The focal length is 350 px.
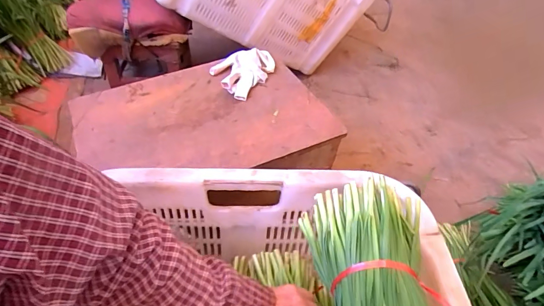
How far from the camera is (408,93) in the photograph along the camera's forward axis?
3.895 feet

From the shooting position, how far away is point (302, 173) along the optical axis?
0.471 metres

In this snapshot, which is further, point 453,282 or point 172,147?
point 172,147

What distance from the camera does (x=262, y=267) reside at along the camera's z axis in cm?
53.1

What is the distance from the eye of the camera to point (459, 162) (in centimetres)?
96.3

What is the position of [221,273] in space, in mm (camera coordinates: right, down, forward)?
(-65, 156, 451)

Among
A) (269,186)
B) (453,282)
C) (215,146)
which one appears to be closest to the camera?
(453,282)

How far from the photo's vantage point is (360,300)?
0.300 metres

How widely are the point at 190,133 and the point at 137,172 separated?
0.186 meters

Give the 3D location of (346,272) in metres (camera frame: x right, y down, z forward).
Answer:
(0.069, 0.111, 0.321)

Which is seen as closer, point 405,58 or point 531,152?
point 531,152

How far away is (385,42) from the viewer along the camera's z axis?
60.20 inches

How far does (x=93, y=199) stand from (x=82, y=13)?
78.3cm

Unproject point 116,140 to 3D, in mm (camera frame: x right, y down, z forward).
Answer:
(-280, -22, 625)

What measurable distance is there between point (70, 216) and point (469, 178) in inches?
37.90

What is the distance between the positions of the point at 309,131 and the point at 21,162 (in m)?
0.470

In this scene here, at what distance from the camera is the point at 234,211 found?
20.00 inches

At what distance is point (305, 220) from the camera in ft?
1.300

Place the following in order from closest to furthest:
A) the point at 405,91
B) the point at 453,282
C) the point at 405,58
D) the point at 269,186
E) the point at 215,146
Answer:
1. the point at 453,282
2. the point at 269,186
3. the point at 215,146
4. the point at 405,91
5. the point at 405,58

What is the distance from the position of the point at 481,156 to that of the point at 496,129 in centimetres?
14.3

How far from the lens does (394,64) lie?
129.2cm

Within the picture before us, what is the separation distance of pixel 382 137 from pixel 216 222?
69.5 centimetres
